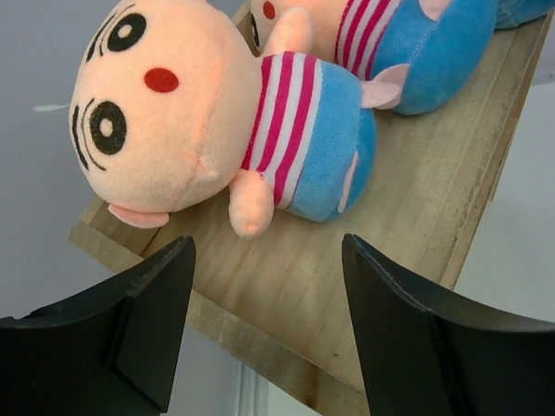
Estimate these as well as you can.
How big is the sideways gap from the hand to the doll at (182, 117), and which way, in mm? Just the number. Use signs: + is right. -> -38
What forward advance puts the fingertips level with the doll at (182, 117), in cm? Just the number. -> 4.8
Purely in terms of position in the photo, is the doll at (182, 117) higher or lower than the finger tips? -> higher
